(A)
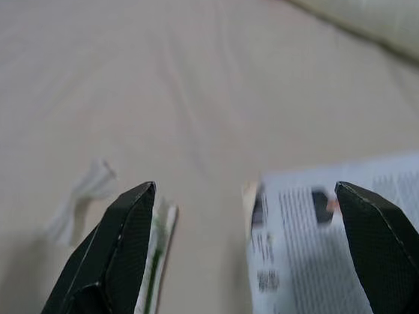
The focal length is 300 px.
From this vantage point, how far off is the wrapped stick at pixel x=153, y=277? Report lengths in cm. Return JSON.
{"result_cm": 27.9}
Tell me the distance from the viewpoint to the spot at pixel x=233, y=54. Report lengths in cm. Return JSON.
{"result_cm": 43.0}
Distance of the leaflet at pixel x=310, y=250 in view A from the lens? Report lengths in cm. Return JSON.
{"result_cm": 24.3}
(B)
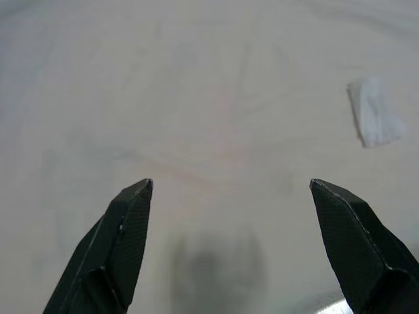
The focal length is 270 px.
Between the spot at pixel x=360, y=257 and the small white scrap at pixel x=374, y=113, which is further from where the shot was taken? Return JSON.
{"result": "small white scrap at pixel x=374, y=113"}
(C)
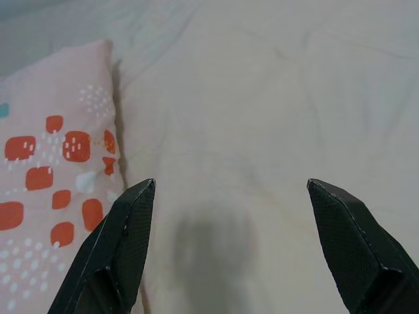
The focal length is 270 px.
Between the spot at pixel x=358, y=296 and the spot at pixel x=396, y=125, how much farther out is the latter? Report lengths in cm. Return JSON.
{"result_cm": 28.9}
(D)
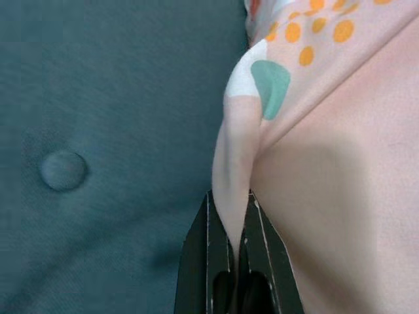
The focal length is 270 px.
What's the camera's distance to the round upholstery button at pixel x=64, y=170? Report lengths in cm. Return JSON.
{"result_cm": 13.4}
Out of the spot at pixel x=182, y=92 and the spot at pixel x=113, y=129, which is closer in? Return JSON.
{"result": "spot at pixel x=113, y=129"}
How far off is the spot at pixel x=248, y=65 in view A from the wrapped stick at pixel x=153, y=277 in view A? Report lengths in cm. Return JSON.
{"result_cm": 28.7}
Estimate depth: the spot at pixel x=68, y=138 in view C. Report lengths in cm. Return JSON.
{"result_cm": 32.3}
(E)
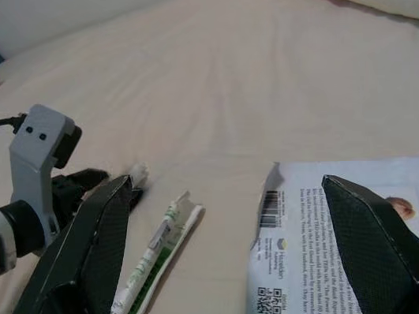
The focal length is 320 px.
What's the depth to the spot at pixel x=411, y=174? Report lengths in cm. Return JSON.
{"result_cm": 20.7}
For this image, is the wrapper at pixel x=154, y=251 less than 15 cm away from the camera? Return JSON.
{"result": false}
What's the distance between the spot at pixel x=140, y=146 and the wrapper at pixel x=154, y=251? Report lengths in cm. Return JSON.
{"result_cm": 19.7}
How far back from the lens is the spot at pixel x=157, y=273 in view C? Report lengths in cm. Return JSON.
{"result_cm": 33.2}
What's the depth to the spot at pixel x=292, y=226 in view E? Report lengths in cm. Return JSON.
{"result_cm": 23.1}
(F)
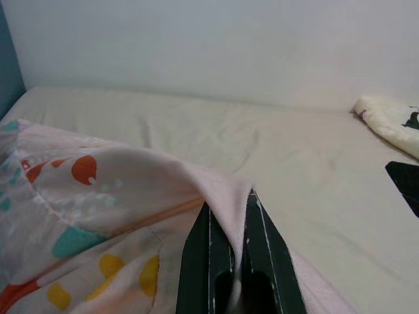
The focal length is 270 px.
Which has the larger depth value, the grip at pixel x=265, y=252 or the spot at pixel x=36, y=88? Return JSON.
{"result": "spot at pixel x=36, y=88"}
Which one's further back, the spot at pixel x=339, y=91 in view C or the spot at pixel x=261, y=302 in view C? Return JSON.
{"result": "spot at pixel x=339, y=91 in view C"}
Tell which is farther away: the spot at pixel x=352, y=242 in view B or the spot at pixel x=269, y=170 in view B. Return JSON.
{"result": "spot at pixel x=269, y=170 in view B"}
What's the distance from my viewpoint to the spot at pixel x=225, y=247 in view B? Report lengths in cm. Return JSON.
{"result_cm": 30.3}
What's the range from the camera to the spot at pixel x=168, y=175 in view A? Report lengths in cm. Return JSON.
{"result_cm": 34.8}
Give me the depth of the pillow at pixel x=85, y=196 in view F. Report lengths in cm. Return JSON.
{"result_cm": 14.0}
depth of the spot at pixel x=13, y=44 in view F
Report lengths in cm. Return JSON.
{"result_cm": 76.8}
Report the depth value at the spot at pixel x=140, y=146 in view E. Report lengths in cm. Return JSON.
{"result_cm": 43.0}
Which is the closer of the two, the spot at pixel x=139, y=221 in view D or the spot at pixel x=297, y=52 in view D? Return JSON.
{"result": "spot at pixel x=297, y=52 in view D"}
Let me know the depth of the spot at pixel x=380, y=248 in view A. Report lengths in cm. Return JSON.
{"result_cm": 8.0}
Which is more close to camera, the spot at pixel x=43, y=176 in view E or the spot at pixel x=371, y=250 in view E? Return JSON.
{"result": "spot at pixel x=371, y=250 in view E"}
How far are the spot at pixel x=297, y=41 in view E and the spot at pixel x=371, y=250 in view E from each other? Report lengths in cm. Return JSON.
{"result_cm": 44.0}
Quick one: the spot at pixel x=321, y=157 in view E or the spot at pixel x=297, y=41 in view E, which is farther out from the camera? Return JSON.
{"result": "spot at pixel x=297, y=41 in view E"}
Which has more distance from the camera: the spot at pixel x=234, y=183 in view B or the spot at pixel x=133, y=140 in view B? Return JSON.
{"result": "spot at pixel x=133, y=140 in view B"}
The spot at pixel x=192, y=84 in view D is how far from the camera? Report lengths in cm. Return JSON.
{"result_cm": 18.9}
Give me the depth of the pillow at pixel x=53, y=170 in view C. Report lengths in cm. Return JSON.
{"result_cm": 29.4}
